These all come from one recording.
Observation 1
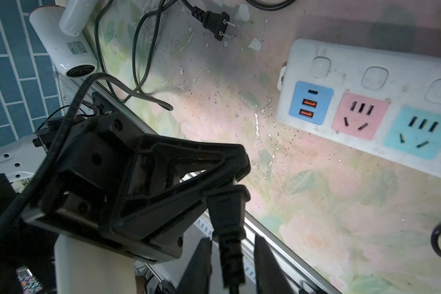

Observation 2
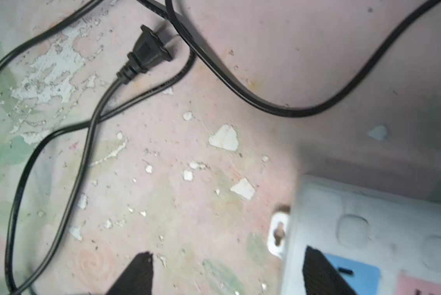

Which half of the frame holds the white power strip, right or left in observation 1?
Right.

